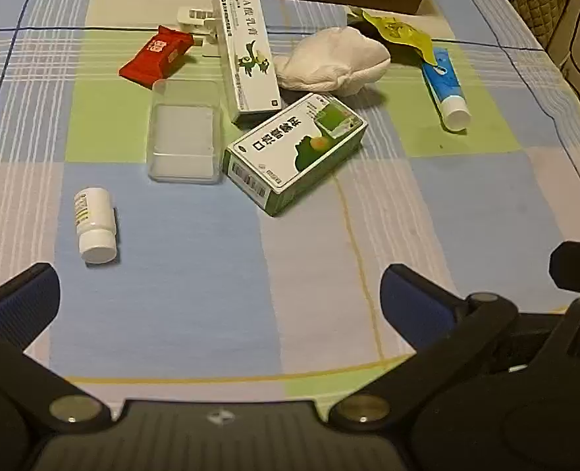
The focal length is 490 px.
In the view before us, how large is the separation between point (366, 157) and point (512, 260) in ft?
0.528

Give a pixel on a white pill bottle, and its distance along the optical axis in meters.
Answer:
[95,225], 0.303 meters

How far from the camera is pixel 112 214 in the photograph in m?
0.314

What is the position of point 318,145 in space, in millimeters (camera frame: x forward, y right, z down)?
(376, 23, -70)

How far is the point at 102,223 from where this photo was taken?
30.5 cm

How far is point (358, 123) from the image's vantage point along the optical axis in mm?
398

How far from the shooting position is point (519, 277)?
39.5 cm

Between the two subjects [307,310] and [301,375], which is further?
[307,310]

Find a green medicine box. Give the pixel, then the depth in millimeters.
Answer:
[294,154], 365 millimeters

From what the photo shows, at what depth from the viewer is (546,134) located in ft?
1.649

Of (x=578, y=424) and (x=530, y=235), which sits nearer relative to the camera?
(x=578, y=424)

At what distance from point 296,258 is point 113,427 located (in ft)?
0.987

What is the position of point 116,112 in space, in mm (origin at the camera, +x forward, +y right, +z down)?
(389, -147, -103)

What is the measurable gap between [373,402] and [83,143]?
35.8cm

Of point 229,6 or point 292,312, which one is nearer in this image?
point 292,312

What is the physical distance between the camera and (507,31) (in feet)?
1.957

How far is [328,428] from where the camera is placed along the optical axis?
6.3cm

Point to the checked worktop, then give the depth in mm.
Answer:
(167, 256), 336 mm

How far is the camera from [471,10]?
601 millimetres

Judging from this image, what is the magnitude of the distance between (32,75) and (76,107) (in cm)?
6.2
